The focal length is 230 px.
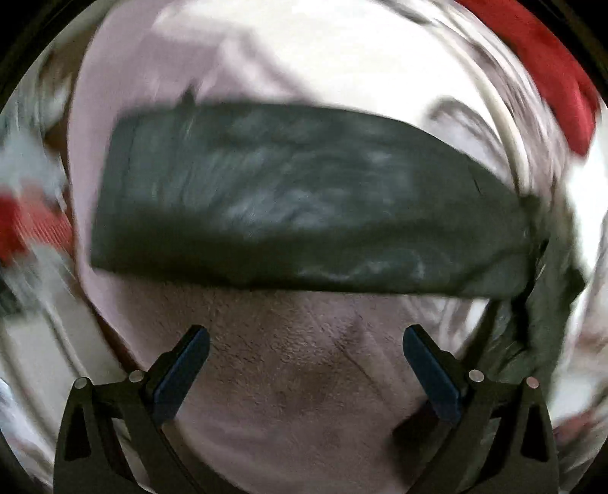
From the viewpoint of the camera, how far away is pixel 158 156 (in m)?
0.154

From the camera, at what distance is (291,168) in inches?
6.76

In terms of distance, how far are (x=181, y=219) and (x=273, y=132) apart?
0.323 feet

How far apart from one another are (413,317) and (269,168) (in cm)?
17.1

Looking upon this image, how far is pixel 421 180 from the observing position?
18.8 centimetres

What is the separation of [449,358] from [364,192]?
0.138 metres

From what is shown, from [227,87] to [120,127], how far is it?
4.24 inches

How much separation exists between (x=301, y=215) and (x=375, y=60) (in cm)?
21.7

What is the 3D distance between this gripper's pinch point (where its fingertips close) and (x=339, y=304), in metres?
0.055

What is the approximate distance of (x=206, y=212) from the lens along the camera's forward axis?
16.1 cm

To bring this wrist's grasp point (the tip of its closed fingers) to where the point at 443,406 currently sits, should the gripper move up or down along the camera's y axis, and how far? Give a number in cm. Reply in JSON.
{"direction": "down", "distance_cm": 2.2}

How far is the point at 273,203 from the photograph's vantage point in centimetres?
16.8

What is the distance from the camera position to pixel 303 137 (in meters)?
0.174

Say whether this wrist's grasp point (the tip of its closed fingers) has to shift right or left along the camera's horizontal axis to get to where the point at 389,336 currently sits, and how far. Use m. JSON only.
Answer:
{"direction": "right", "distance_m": 0.073}

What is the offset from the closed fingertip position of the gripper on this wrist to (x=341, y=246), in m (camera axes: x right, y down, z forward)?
(0.029, -0.041, 0.044)

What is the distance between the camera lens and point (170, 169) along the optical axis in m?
0.157

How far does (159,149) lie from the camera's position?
153 mm

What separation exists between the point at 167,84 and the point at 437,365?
0.941 feet

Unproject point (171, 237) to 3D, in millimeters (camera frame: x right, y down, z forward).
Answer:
(-98, -13, 158)

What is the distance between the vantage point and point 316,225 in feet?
0.562

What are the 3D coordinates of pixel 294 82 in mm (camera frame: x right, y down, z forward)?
(-8, -160, 178)

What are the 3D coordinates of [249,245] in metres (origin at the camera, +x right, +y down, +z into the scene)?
(-0.038, -0.007, 0.165)
